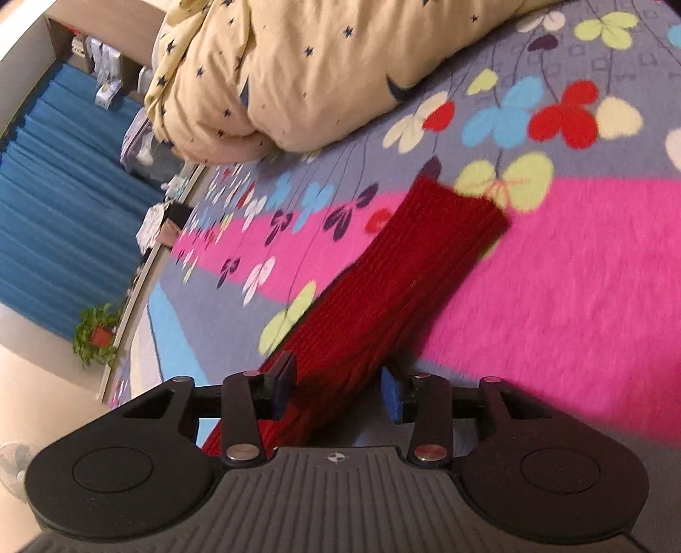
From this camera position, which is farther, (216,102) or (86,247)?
(86,247)

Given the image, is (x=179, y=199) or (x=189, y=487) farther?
(x=179, y=199)

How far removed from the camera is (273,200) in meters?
0.48

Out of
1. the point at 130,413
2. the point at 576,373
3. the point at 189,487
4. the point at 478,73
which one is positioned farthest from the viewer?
the point at 478,73

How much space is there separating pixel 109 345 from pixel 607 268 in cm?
211.3

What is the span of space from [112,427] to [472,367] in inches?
5.31

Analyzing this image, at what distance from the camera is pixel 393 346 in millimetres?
141

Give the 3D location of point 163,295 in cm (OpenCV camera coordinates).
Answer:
(-55.8, 3.5, 92.2)

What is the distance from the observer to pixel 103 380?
147.4cm

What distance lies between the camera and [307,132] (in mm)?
358

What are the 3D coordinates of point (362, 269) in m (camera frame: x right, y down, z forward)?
(0.015, -0.009, 0.189)

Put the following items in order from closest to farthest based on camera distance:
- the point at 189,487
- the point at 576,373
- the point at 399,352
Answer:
the point at 189,487, the point at 576,373, the point at 399,352

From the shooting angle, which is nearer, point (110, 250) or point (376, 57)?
point (376, 57)

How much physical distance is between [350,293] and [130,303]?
183.5 cm

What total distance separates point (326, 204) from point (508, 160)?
0.20 m

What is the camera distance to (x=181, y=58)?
0.34 m

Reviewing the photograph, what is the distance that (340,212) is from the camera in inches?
11.65

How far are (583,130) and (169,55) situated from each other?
500 mm

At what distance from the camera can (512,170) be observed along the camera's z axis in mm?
159

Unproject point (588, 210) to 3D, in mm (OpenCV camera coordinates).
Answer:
(118, -35, 112)

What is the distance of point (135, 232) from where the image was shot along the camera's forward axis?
6.570 ft

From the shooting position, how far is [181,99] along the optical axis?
35.8 centimetres

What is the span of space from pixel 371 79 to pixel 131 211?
7.588 ft
